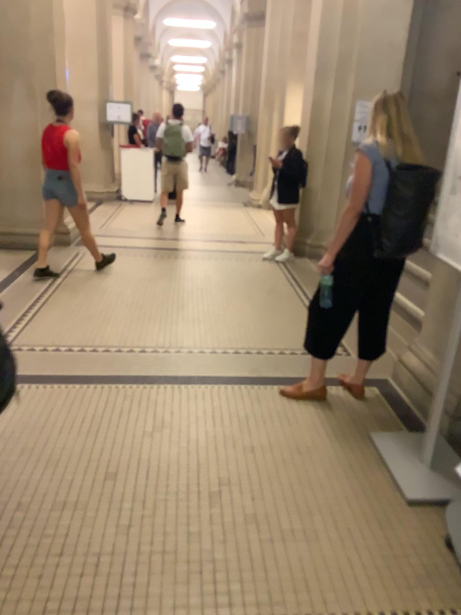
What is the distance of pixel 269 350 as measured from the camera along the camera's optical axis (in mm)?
3480

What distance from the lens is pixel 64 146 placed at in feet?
15.0

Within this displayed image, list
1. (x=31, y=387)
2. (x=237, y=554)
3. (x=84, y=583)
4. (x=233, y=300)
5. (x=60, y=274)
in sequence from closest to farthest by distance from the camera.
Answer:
1. (x=84, y=583)
2. (x=237, y=554)
3. (x=31, y=387)
4. (x=233, y=300)
5. (x=60, y=274)

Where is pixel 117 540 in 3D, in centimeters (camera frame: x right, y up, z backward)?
(-41, -87, -183)

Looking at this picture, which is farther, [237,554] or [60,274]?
[60,274]

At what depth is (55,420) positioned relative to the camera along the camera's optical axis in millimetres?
2531

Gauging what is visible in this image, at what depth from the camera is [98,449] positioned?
234 centimetres

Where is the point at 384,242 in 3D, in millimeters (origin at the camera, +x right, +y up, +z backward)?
(781, 293, -2559)

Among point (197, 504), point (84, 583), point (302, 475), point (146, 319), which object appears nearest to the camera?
point (84, 583)

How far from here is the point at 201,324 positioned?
387 centimetres

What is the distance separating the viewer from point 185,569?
1.73 metres

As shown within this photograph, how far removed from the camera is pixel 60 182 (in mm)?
4598

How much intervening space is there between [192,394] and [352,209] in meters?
1.35

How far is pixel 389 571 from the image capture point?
1.77 meters

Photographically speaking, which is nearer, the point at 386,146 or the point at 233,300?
the point at 386,146

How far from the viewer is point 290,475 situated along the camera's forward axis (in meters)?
2.23

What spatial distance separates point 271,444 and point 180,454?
0.45 metres

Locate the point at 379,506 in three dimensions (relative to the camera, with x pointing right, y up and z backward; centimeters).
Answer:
(62, -85, -208)

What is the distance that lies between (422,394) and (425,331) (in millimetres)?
765

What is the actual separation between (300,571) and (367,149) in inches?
76.2

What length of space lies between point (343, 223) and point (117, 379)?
1.57 metres

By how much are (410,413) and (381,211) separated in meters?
1.10

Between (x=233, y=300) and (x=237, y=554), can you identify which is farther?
(x=233, y=300)
